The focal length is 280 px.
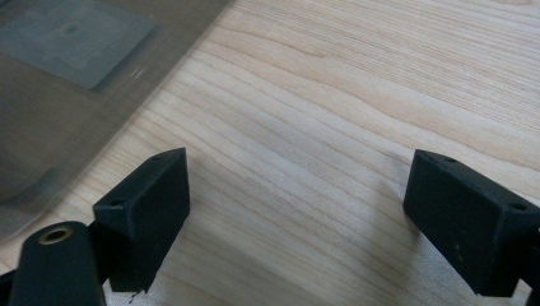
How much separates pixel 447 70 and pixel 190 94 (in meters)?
0.122

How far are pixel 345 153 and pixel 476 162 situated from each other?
0.170 feet

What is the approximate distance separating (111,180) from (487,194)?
11.9 centimetres

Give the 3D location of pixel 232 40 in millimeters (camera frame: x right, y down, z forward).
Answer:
(-19, -58, 142)

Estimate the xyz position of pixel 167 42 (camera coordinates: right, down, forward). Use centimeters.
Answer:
(-5.2, -5.6, 14.1)

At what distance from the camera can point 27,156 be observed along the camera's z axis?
0.362ft

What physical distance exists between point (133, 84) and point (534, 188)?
6.74 inches

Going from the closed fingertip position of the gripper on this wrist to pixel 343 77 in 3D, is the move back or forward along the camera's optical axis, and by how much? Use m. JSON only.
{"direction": "forward", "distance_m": 0.018}

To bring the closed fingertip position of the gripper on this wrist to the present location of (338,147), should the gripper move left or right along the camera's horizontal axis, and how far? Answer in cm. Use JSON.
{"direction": "right", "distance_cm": 1.9}

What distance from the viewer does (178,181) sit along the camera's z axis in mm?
82

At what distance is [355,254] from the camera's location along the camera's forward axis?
93mm

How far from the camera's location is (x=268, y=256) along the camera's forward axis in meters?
0.093

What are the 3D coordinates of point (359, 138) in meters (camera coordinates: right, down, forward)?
(0.037, -0.006, 0.115)

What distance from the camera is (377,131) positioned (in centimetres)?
11.6

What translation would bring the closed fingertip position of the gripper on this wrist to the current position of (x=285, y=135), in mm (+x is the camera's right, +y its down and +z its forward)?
(-2, -14, 3)

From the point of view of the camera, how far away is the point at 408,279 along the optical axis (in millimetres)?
90

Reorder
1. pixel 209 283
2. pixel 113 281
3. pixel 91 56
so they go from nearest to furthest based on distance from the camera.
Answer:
pixel 113 281, pixel 209 283, pixel 91 56

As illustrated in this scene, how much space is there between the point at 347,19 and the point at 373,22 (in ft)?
0.047

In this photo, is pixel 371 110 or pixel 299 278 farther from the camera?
pixel 371 110

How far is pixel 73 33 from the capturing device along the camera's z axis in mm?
144

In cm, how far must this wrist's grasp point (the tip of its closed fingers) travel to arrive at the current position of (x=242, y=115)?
3.2

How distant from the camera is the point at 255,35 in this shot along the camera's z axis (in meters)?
0.144

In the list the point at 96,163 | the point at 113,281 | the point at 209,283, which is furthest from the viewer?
the point at 96,163

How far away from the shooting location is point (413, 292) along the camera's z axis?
8.8 centimetres

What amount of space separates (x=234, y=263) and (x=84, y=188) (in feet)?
0.212

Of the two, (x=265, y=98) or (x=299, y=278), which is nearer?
(x=299, y=278)

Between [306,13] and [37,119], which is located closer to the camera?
[37,119]
